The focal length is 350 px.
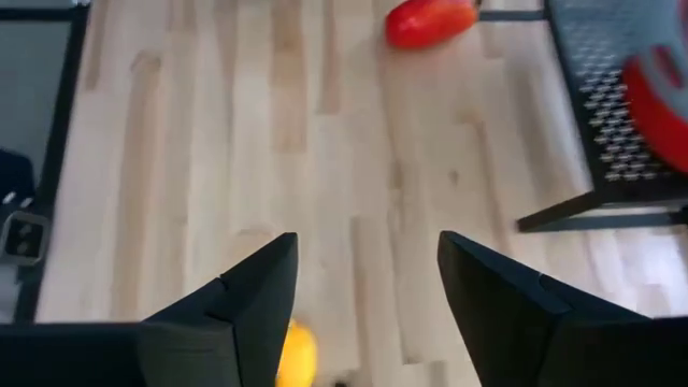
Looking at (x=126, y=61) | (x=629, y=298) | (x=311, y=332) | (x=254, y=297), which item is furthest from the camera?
(x=126, y=61)

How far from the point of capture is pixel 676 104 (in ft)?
0.660

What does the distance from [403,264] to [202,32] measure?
0.380m

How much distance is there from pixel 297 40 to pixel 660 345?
1.551 feet

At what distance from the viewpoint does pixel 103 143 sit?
39.6 centimetres

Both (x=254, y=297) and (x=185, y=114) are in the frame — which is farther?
(x=185, y=114)

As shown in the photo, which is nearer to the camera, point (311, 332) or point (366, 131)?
point (311, 332)

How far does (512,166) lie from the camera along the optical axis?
420 millimetres

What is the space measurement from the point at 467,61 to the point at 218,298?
0.476m

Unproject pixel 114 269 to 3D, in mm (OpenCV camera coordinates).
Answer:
(-235, 80, 358)

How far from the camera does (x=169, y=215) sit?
0.378m

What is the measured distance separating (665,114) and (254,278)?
0.999ft

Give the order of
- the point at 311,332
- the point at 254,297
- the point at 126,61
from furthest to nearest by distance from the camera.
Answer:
1. the point at 126,61
2. the point at 311,332
3. the point at 254,297

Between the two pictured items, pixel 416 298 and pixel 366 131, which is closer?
pixel 416 298

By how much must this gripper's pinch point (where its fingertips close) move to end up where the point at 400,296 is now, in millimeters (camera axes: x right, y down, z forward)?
(51, 91, 260)

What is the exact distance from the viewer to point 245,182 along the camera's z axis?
1.292ft

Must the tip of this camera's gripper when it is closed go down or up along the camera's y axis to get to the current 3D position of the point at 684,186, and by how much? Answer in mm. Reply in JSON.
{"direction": "up", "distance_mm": 23}

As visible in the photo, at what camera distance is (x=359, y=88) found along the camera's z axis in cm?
43.7

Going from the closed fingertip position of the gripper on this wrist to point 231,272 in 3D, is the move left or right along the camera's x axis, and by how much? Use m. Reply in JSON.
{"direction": "left", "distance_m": 0.035}

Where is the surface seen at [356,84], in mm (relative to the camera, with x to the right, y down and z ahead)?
(18, -135, 438)

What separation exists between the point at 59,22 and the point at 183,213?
30.7cm

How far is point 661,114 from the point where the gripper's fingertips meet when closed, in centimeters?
26.6

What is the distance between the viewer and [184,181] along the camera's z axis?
1.277 ft

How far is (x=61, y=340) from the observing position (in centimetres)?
3.5

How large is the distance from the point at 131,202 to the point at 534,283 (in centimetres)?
40.8

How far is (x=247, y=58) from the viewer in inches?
17.29

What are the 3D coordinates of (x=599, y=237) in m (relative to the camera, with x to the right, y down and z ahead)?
(0.299, 0.052, 0.402)
